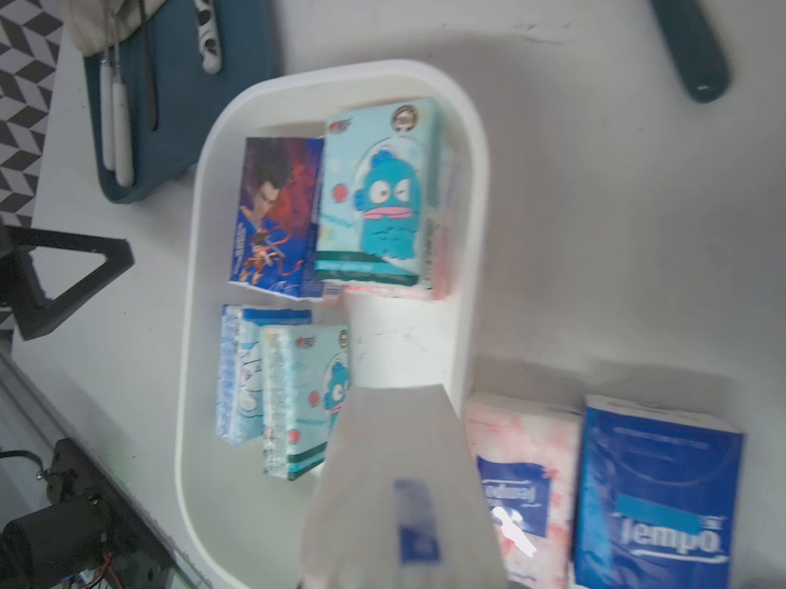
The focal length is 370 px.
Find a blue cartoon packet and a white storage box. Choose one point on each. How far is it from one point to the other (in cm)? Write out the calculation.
Blue cartoon packet: pixel (380, 189), depth ≈ 15.5 cm
White storage box: pixel (409, 339), depth ≈ 21.0 cm
Difference in the image plane ≈ 6.8 cm
Depth difference = 21.0 - 15.5 = 5.5 cm
Straight-line distance = sqrt(difference in the image plane^2 + depth difference^2) = sqrt(6.8^2 + 5.5^2) = 8.7 cm
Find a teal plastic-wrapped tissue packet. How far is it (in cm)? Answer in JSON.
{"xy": [304, 350], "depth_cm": 19.1}
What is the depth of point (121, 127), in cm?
32.4
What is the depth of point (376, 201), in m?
0.155
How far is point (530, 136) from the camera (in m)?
0.181
